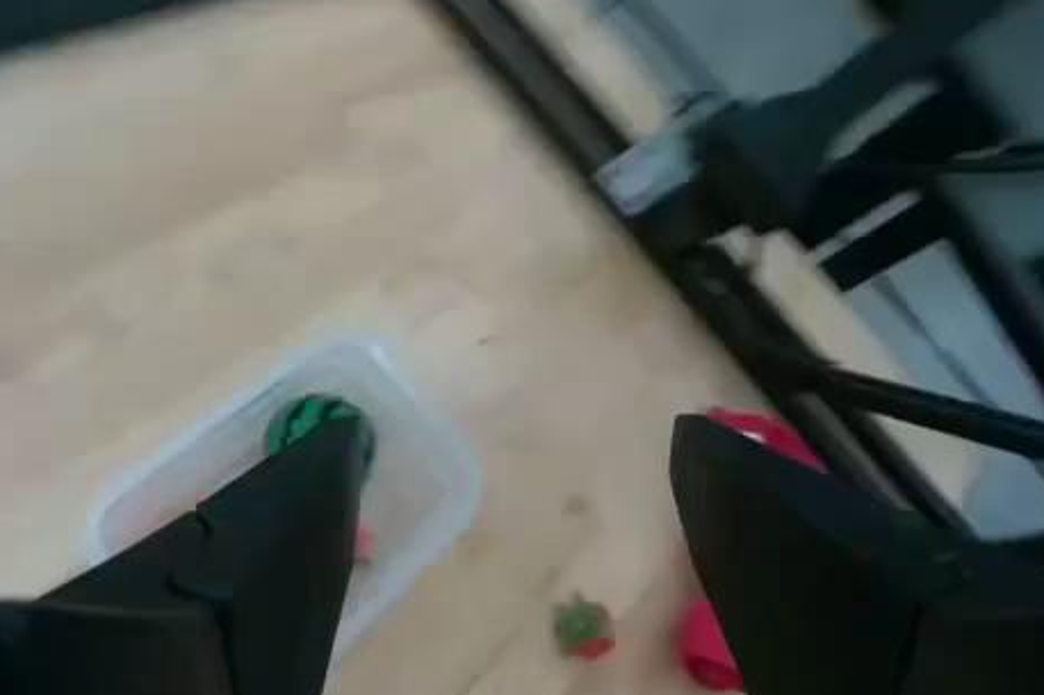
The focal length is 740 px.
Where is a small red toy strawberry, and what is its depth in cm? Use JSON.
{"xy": [580, 616], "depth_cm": 45.5}
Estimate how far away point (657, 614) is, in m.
0.492
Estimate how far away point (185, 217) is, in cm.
47.1
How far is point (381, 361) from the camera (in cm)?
39.4
